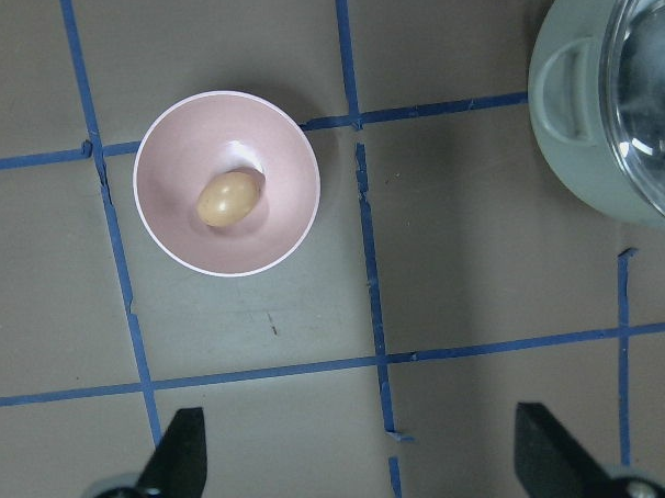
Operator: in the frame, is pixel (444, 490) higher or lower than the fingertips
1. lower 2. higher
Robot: 1.
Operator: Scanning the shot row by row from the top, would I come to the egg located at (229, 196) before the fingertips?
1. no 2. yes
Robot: 2.
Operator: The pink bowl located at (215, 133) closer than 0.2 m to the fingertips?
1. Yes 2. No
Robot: 2.
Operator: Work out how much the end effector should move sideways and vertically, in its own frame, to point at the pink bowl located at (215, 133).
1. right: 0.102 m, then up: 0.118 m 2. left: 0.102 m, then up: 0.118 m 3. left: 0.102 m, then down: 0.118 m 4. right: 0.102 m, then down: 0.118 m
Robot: 2.
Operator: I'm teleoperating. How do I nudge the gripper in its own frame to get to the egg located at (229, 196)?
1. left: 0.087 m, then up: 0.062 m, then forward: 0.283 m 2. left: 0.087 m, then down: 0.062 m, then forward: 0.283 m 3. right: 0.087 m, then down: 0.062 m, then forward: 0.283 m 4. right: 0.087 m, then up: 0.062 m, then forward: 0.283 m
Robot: 1.
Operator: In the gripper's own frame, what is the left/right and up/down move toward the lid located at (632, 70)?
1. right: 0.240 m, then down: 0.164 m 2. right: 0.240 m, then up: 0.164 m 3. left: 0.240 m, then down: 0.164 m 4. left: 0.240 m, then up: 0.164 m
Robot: 2.
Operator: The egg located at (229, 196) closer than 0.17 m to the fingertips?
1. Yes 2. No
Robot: 2.
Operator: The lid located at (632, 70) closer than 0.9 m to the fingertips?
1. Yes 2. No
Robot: 1.
